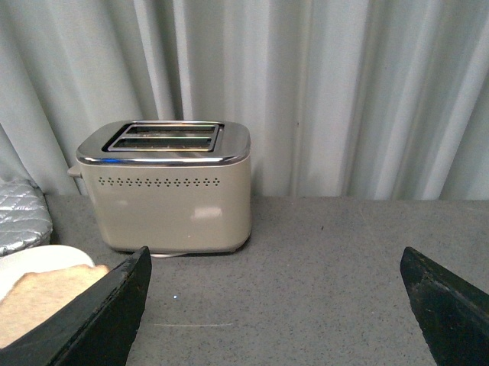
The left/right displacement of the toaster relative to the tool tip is 11.4 cm left.
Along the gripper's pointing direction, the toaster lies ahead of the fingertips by 29.2 cm.
